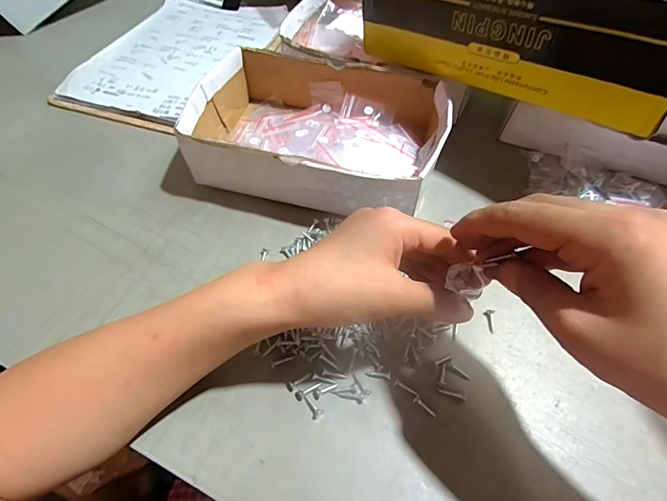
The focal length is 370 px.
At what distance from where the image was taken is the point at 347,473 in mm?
252

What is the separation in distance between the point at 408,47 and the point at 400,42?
0.011 metres

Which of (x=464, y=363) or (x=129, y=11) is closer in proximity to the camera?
(x=464, y=363)

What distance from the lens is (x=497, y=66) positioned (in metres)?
0.348

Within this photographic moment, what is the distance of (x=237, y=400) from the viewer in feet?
0.908

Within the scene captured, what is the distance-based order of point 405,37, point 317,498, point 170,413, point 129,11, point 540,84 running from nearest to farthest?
point 317,498 → point 170,413 → point 540,84 → point 405,37 → point 129,11

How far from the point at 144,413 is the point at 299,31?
18.57 inches

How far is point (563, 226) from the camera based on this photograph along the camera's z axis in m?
0.169

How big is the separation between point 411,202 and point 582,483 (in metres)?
0.233

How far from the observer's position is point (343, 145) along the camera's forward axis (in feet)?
1.268

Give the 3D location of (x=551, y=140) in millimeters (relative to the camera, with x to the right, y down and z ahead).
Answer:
(241, -121, 410)

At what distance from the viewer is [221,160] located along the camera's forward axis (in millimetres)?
340

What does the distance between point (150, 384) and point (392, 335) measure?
0.175 meters

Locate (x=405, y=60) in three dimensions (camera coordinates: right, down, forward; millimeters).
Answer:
(79, -210, 409)

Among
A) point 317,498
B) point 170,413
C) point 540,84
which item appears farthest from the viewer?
point 540,84

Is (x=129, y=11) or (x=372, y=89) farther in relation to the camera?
(x=129, y=11)

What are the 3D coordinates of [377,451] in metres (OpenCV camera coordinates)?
(0.030, 0.138, 0.259)

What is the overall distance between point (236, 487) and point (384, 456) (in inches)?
3.94

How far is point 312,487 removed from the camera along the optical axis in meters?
0.248

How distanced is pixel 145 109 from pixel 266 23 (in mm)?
243

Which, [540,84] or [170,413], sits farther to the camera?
[540,84]

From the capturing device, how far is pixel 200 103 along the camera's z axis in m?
0.374

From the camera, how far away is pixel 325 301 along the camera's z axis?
0.215 meters
